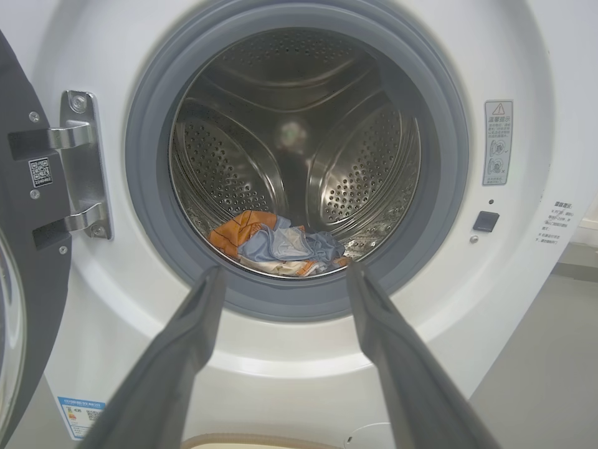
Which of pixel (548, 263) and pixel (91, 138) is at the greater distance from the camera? Pixel (548, 263)
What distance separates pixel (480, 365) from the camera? About 38.4 centimeters
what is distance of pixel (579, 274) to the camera About 117.6 centimeters
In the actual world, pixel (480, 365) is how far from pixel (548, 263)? About 15.7 centimeters
